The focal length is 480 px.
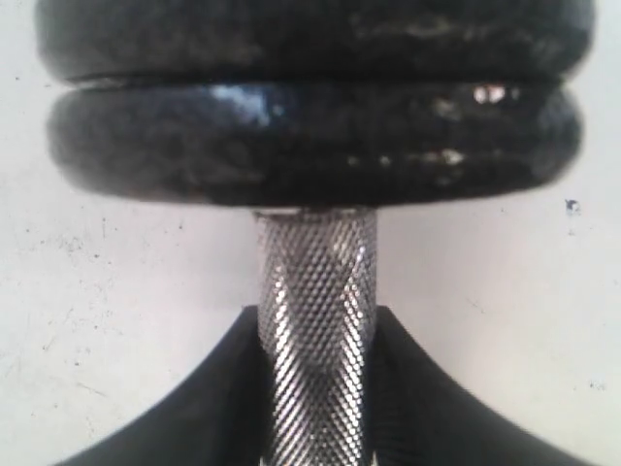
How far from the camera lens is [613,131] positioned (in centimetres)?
16.0

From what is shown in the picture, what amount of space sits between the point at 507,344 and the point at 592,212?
5.2cm

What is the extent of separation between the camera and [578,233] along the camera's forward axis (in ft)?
0.525

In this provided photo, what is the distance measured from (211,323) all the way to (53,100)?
3.25 inches

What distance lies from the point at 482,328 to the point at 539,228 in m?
0.038

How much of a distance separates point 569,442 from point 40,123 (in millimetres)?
199

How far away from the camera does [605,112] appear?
160 mm

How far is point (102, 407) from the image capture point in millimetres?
149

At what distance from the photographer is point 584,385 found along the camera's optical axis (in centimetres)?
16.1

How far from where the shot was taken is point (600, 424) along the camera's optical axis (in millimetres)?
161

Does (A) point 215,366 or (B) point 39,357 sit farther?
(B) point 39,357

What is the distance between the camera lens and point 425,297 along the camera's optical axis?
15.8cm

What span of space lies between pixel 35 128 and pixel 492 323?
6.21 inches

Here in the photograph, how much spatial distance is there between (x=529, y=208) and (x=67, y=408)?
0.525 feet

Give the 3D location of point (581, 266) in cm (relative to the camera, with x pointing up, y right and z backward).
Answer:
(-1.8, 9.1, -16.0)

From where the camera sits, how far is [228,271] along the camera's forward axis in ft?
0.493

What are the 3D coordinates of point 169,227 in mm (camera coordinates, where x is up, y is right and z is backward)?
(-5, -43, -149)

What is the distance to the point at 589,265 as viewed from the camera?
0.160m

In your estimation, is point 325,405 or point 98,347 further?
point 98,347

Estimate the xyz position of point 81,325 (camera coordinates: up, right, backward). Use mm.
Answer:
(-35, -70, -149)
